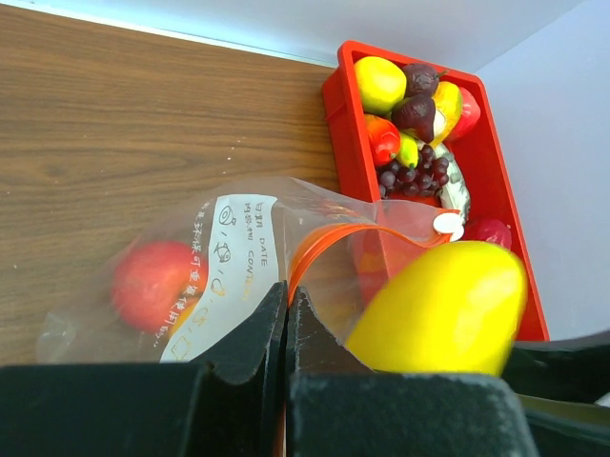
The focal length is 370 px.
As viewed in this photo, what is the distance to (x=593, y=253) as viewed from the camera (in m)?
0.56

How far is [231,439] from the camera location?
52 mm

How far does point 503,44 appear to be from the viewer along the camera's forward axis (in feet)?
2.03

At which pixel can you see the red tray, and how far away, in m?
(341, 114), 0.463 m

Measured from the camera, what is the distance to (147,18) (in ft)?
1.32

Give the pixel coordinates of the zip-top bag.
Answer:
(224, 252)

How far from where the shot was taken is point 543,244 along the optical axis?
615 millimetres

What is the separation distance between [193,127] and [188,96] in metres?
0.04

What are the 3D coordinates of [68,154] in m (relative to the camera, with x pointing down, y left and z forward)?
(-0.069, 0.219, 0.331)

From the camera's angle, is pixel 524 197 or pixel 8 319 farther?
pixel 524 197

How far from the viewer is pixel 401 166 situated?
47.6 cm

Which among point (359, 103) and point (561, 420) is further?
point (359, 103)

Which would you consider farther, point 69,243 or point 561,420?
point 69,243

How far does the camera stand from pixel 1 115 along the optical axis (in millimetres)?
312

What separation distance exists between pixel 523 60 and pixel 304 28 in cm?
39.2

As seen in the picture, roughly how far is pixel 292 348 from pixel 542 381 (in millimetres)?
144

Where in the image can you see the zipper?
(329, 236)

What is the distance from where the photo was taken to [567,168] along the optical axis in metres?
0.58

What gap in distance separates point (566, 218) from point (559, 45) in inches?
10.67

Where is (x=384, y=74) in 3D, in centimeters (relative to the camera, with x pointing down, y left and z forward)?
(-19.0, -8.8, 44.6)
